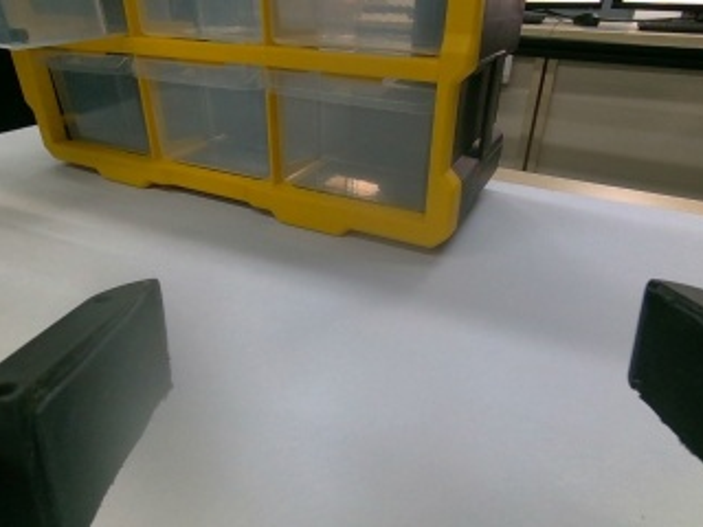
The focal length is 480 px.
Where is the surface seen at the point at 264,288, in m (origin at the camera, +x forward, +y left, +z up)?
(0.277, 0.050, -0.015)

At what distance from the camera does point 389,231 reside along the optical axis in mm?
312

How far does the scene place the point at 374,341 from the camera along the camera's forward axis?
0.782ft

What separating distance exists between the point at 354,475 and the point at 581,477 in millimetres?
82

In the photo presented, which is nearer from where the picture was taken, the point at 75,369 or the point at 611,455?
the point at 75,369

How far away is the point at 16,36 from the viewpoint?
0.297 meters

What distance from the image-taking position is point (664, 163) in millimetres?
1273

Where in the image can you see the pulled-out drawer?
[1,18]

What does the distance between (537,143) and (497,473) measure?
4.518 feet

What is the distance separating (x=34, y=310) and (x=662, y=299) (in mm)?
285

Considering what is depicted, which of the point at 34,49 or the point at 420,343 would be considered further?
the point at 34,49

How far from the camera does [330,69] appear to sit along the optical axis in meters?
0.287

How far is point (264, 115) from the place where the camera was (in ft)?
1.097

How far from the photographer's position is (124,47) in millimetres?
354

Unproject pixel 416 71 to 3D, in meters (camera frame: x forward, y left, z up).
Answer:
(0.264, -0.036, 0.107)

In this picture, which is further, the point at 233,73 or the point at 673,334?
the point at 233,73

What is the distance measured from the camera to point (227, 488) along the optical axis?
16.8cm

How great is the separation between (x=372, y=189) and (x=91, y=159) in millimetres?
267
